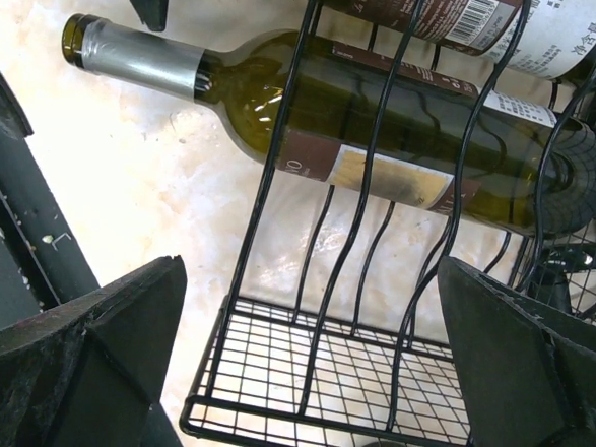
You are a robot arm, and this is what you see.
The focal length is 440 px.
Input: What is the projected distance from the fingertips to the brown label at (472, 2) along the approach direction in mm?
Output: 131
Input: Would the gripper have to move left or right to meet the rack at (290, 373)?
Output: left
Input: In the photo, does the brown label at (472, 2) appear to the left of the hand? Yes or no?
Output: No
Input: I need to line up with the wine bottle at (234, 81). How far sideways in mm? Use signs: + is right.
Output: -38
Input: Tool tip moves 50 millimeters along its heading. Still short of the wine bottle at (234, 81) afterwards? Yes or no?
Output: Yes
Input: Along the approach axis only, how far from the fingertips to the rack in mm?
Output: 33
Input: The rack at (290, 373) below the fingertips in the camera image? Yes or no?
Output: Yes
